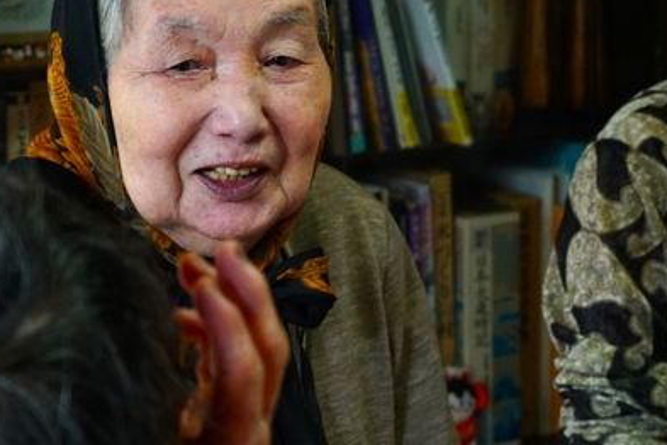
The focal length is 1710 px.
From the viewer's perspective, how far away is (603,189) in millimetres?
2019

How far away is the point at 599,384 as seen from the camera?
6.40 feet

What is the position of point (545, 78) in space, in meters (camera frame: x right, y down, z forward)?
(0.37, -0.25, 2.97)

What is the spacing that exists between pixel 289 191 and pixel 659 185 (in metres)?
0.57

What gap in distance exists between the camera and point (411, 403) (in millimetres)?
1846

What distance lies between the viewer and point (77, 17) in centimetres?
167

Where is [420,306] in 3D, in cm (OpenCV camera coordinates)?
(10, 9, 188)

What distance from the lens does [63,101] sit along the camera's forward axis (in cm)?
169

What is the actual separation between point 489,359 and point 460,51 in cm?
53

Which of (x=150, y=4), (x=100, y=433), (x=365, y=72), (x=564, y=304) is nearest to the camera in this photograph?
(x=100, y=433)

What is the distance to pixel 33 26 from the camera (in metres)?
2.46

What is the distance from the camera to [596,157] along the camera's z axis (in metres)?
2.04

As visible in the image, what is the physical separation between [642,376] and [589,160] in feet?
0.88

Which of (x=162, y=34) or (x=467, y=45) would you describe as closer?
(x=162, y=34)

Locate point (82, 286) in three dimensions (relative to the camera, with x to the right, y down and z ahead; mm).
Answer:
(-108, 28, 742)

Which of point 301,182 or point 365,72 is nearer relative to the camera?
point 301,182

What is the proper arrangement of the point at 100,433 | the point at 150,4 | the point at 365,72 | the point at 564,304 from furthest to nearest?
the point at 365,72 → the point at 564,304 → the point at 150,4 → the point at 100,433

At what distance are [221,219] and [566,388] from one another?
54 cm

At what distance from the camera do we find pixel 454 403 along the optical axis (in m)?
2.83

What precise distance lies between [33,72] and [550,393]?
1.08 m

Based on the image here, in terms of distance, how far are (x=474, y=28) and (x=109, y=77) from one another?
1356 mm

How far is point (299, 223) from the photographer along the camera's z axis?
5.97 feet

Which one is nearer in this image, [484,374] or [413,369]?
[413,369]
